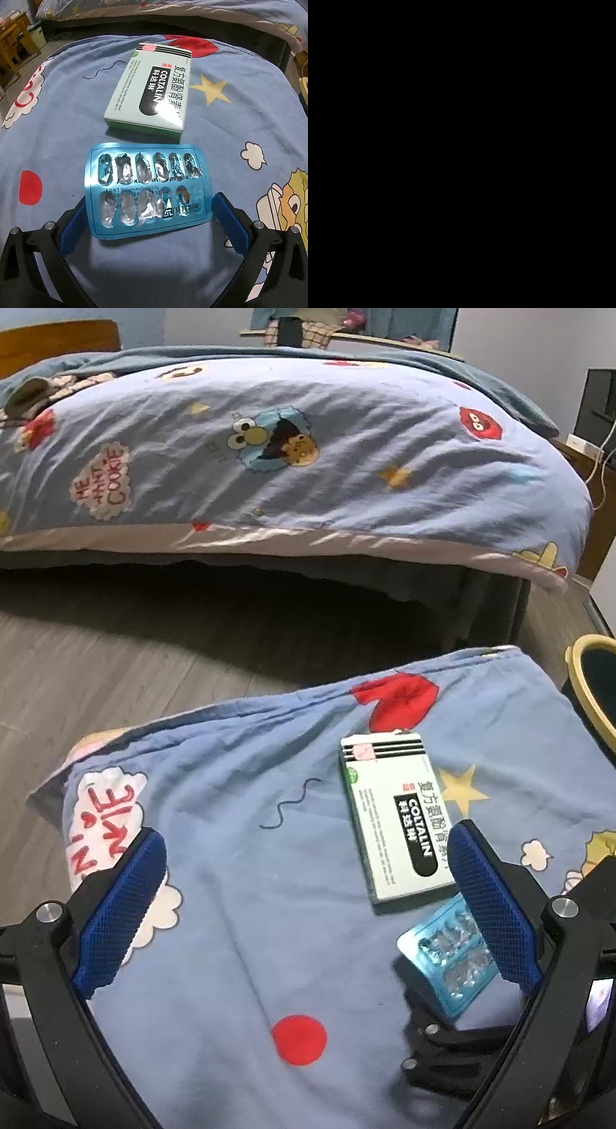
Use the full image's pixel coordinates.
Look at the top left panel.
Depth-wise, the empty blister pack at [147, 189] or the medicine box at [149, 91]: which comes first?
empty blister pack
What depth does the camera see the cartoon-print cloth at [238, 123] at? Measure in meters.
0.137
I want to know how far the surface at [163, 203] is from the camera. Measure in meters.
0.097
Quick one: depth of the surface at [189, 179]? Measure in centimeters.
10.5
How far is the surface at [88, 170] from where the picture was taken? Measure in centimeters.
9.2
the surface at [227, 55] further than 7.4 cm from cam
Yes
